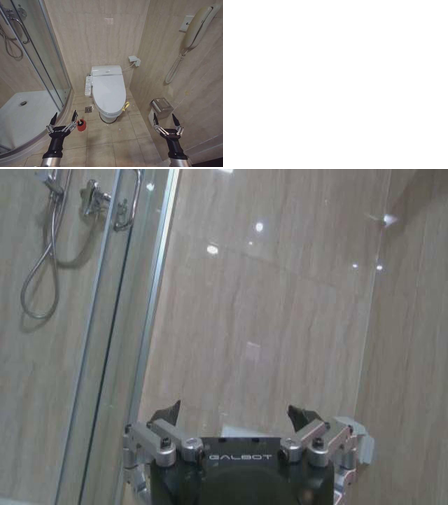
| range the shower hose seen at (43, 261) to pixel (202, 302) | 72.0 centimetres |
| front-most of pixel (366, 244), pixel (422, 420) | Pixel (422, 420) |
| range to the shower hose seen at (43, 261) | 100.8 centimetres |
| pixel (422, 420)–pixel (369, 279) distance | 55.7 centimetres |
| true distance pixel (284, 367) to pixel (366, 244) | 64.4 centimetres |
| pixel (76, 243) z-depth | 102.1 centimetres |
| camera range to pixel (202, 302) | 106.8 centimetres |
